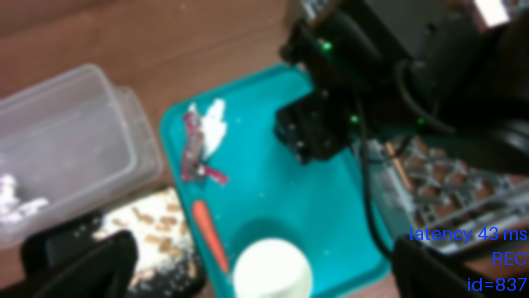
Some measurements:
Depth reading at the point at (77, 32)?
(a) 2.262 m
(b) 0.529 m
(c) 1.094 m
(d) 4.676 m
b

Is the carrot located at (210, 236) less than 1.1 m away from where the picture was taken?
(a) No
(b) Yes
b

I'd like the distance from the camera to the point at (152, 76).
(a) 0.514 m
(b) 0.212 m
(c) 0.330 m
a

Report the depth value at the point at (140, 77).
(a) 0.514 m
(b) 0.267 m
a

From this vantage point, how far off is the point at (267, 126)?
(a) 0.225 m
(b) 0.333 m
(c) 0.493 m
c

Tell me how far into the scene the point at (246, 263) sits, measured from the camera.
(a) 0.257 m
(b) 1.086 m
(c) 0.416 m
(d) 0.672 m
c

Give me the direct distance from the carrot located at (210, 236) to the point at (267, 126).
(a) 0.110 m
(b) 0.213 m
b

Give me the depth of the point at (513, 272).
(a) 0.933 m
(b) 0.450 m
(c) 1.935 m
b

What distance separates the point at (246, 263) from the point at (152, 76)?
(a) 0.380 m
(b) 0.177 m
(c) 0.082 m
a

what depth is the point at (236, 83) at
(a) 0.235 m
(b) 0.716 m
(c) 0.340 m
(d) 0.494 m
d

